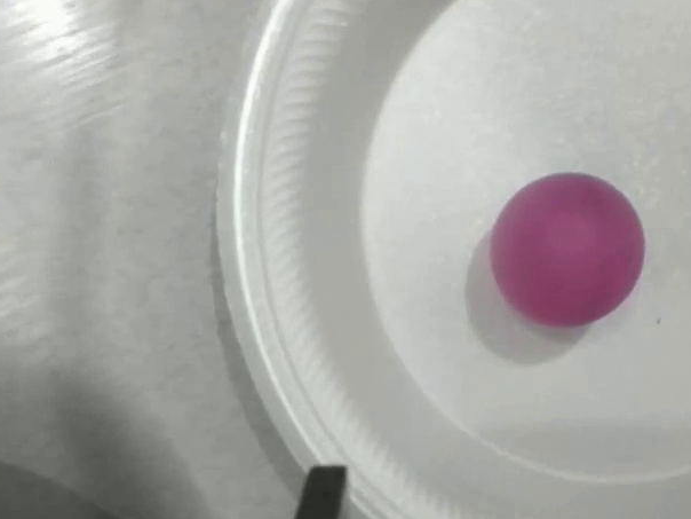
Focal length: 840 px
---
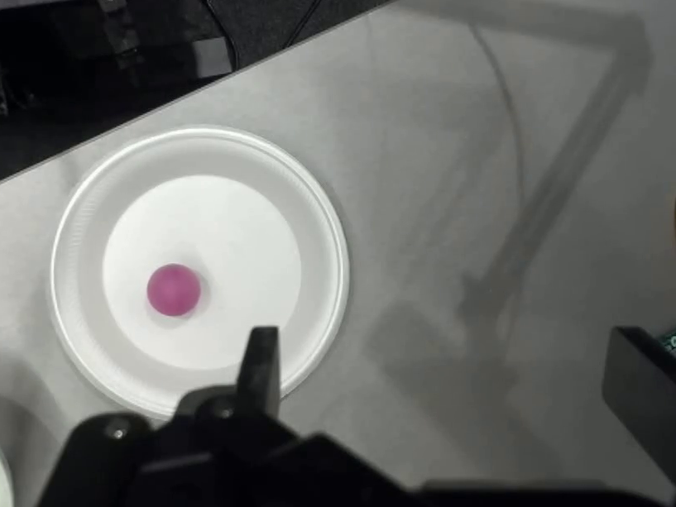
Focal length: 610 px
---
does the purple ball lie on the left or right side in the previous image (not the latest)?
right
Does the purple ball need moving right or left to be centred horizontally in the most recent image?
right
